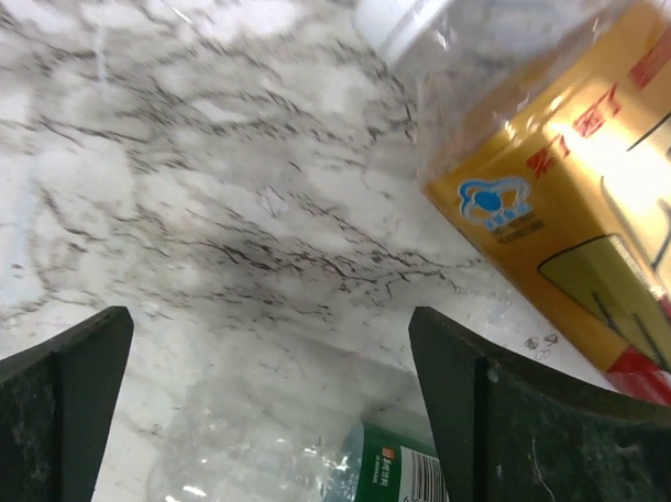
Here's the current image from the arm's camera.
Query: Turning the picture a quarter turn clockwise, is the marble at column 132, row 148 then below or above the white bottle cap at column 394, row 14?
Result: Above.
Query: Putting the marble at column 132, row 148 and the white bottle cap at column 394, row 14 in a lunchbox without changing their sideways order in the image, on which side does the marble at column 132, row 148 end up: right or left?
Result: Left.
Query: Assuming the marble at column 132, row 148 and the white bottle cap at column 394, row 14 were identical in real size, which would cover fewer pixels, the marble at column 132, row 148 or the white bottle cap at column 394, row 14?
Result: The marble.
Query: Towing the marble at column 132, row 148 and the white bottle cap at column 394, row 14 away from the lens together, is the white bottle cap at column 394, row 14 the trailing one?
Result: Yes.
